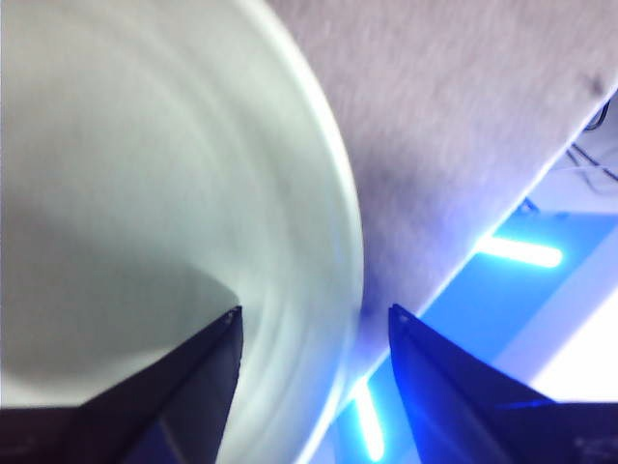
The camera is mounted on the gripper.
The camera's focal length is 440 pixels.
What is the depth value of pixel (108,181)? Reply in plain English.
Close to 11.7 centimeters.
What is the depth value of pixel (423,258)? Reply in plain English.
Close to 13.3 centimeters.
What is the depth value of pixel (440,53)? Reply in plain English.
Close to 12.3 centimeters.
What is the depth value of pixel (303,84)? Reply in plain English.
Close to 10.8 centimeters.
